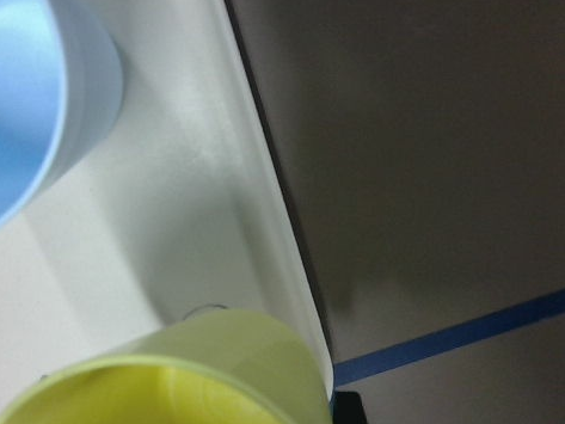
Of the spot at pixel (231, 349) and the spot at pixel (491, 148), the one in front from the camera's view is the spot at pixel (231, 349).
The spot at pixel (470, 68) appears at a camera distance of 7.8 in.
The direct distance between the spot at pixel (231, 349) and the spot at pixel (259, 302) works out to 2.5 in.
The estimated depth of the spot at pixel (154, 32) from the camera is 7.4 in.
Of the two, the spot at pixel (126, 409) and the spot at pixel (259, 302), the one nearest the camera is the spot at pixel (126, 409).
